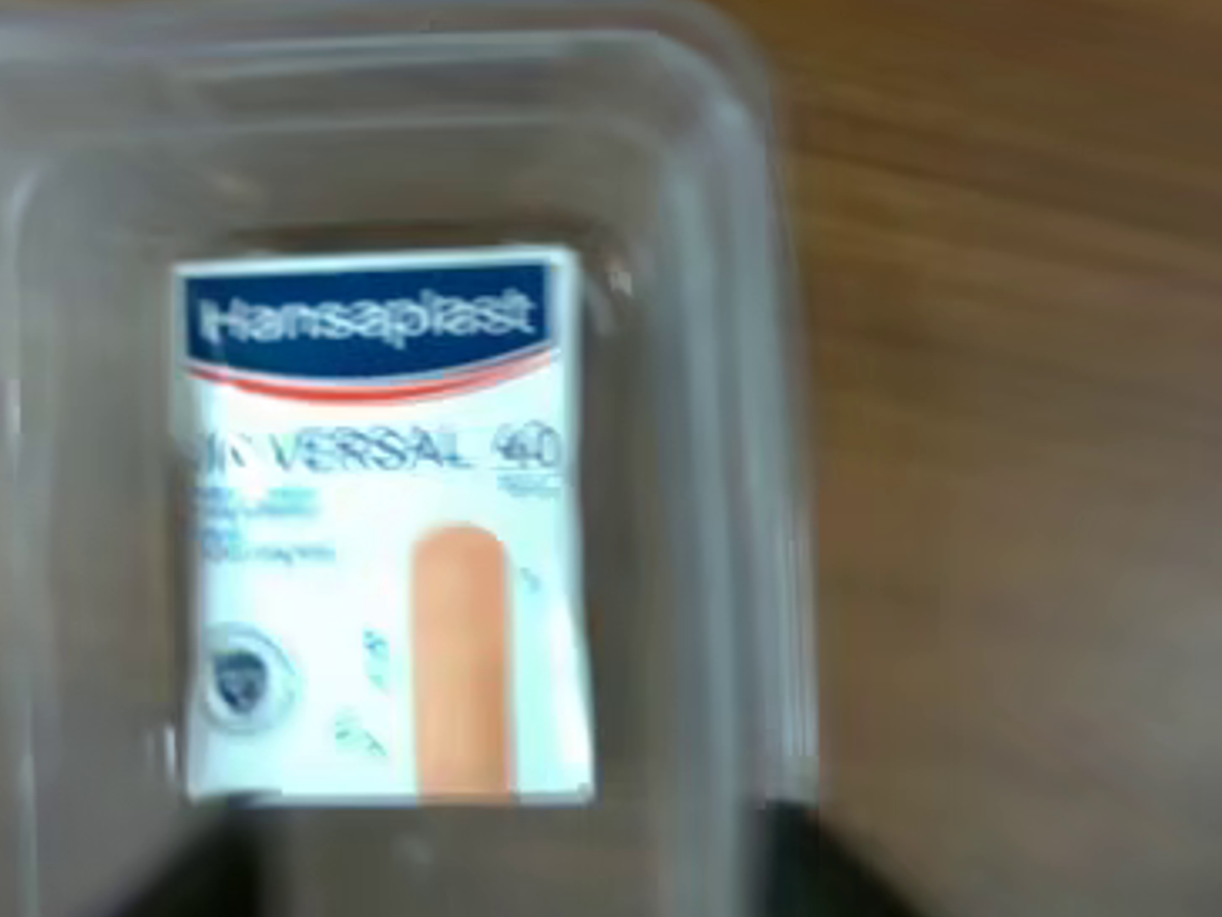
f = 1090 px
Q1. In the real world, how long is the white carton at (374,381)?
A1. about 104 mm

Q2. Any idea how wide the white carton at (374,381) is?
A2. about 73 mm

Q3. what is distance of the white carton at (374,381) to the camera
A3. about 209 mm

